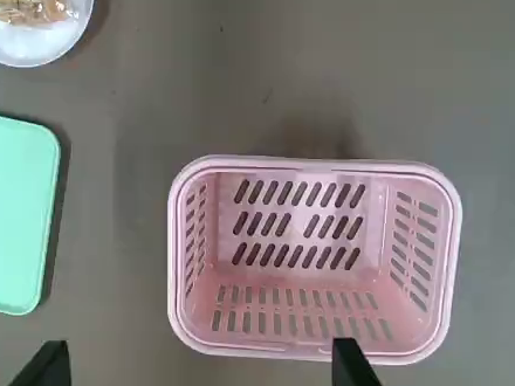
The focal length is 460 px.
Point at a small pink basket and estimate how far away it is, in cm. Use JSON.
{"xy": [296, 254], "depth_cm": 58.9}
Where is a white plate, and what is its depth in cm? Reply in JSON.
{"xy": [13, 46], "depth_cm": 56.8}
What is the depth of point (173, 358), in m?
0.62
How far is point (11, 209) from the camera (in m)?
0.60
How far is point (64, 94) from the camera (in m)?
0.58
